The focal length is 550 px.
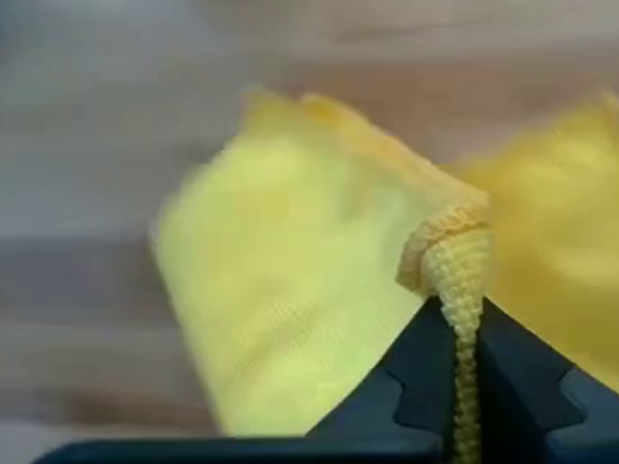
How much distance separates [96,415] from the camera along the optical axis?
0.27 m

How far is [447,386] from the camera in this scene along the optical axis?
69 millimetres

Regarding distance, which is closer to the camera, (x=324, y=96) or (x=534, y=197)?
(x=534, y=197)

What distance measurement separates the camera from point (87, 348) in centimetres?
27.9

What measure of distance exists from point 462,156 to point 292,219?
76 millimetres

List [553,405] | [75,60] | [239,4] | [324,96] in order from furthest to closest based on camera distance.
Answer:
[75,60], [239,4], [324,96], [553,405]

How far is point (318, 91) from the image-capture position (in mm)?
265

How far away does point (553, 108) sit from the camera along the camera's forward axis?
0.711 feet

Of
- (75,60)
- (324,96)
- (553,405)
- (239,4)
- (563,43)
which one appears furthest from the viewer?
(75,60)

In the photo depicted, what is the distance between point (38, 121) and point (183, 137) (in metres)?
0.10

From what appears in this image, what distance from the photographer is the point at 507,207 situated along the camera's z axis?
213 mm

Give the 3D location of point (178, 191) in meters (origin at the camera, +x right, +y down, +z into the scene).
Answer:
(-0.062, -0.019, 0.282)

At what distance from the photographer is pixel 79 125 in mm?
320

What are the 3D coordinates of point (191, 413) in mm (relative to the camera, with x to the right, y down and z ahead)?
(-49, 77, 248)

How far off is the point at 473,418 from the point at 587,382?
0.080 ft

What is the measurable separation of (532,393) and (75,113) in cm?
31.2

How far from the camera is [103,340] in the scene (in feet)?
0.91

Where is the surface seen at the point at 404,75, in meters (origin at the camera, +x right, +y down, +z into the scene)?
(0.044, -0.071, 0.249)

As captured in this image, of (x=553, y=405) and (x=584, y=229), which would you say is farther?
(x=584, y=229)

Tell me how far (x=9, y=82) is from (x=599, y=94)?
32.3 centimetres

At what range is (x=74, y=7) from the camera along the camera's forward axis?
0.35 m

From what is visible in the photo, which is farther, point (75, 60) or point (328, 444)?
point (75, 60)

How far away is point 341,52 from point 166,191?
10.9cm
